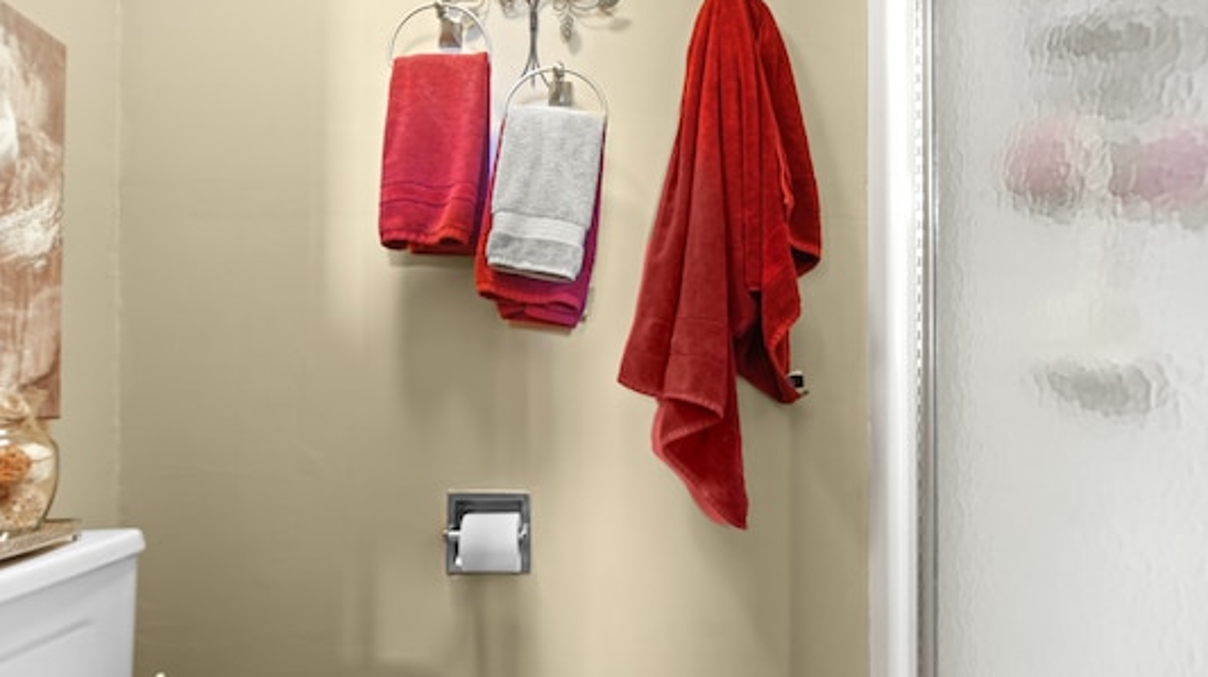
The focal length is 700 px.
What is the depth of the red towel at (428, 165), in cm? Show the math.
Edge pixels: (441, 52), (429, 253)
True size ≈ 34.6 cm
Size in the image = √((441 − 429)² + (253 − 52)²) = 201 px
Depth = focal length × true size / size in the image = 700 × 34.6 / 201 = 120.5 cm
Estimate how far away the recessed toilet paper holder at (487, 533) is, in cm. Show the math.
Edge pixels: (444, 533), (530, 533)
True size ≈ 16.2 cm
Size in the image = 530 − 444 = 86 px
Depth = focal length × true size / size in the image = 700 × 16.2 / 86 = 131.9 cm
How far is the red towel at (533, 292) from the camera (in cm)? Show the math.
Edge pixels: (600, 146), (573, 329)
True size ≈ 32.2 cm
Size in the image = √((600 − 573)² + (329 − 146)²) = 185 px
Depth = focal length × true size / size in the image = 700 × 32.2 / 185 = 121.8 cm
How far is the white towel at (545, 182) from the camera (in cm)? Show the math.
Edge pixels: (557, 106), (532, 278)
True size ≈ 29.5 cm
Size in the image = √((557 − 532)² + (278 − 106)²) = 174 px
Depth = focal length × true size / size in the image = 700 × 29.5 / 174 = 118.7 cm
